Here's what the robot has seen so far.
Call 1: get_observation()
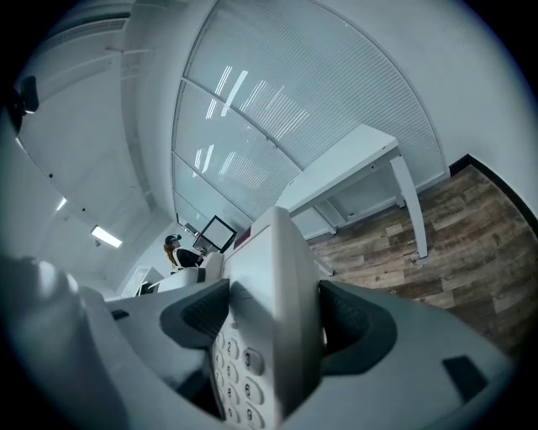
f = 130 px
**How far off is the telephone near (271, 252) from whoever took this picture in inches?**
Around 2.8 inches.

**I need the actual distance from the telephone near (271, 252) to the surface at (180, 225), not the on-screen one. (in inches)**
roughly 222.5 inches

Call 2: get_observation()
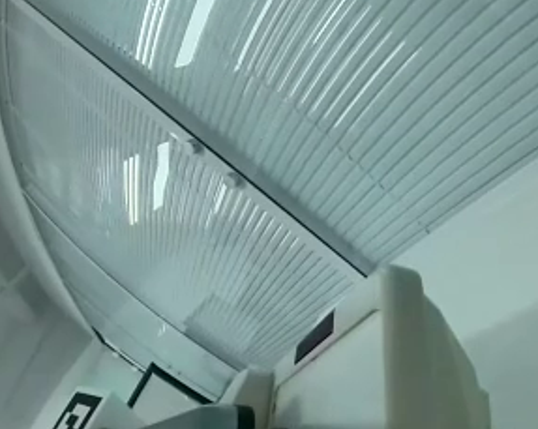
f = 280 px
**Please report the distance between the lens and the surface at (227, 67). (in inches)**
I'd estimate 19.8 inches.

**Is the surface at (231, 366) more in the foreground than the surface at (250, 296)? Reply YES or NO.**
NO

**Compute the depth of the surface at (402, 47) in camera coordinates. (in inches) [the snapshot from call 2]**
Roughly 12.9 inches.

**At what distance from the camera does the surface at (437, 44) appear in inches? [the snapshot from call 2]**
I'd say 11.8 inches.

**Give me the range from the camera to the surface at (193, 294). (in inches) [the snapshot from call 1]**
Roughly 2.2 inches from the viewpoint.

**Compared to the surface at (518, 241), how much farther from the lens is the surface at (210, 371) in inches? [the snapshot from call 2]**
About 59.9 inches.

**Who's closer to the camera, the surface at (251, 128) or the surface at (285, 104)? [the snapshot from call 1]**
The surface at (285, 104) is nearer the lens.

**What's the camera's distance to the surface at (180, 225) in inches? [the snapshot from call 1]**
175.6 inches or so.

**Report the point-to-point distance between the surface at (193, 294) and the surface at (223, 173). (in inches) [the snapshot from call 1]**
Roughly 67.1 inches in a straight line.

